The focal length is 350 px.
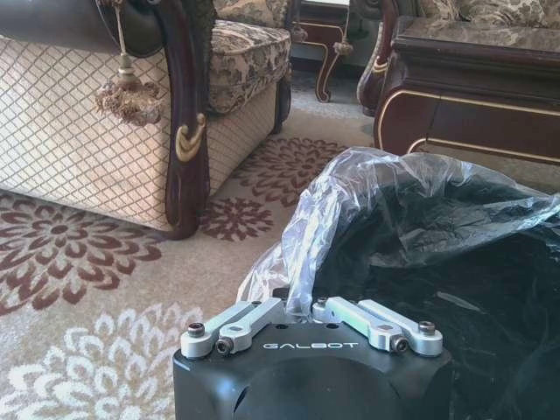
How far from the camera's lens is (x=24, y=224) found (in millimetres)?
907

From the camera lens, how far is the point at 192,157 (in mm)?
791

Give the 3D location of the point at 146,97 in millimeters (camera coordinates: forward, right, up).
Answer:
(542, -212, 185)

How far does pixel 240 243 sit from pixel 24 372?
503 millimetres

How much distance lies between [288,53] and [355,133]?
1.966 ft

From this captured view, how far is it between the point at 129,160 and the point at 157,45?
0.26 m

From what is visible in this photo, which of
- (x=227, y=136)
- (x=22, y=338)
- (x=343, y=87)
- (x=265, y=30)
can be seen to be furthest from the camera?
(x=343, y=87)

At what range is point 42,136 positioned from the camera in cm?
79.3

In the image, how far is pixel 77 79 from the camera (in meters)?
0.72

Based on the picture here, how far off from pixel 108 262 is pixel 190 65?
490 millimetres

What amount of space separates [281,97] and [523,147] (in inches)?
37.84

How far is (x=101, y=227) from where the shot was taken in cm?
92.1

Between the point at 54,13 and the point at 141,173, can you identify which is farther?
the point at 141,173

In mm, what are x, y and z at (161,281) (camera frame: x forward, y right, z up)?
(779, -270, -151)

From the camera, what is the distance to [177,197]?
0.79 meters

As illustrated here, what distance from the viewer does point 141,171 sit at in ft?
2.49

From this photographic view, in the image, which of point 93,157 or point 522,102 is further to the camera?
point 93,157

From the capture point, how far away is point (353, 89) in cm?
234.8

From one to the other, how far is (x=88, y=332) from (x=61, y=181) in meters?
0.39

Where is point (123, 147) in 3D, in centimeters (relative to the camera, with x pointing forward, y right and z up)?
(75.2, -34.4, 14.7)

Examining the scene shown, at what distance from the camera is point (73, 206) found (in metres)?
0.87

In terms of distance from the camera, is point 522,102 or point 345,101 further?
point 345,101

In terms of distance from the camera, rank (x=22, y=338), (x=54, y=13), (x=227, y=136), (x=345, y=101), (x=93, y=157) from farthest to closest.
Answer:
1. (x=345, y=101)
2. (x=227, y=136)
3. (x=93, y=157)
4. (x=22, y=338)
5. (x=54, y=13)
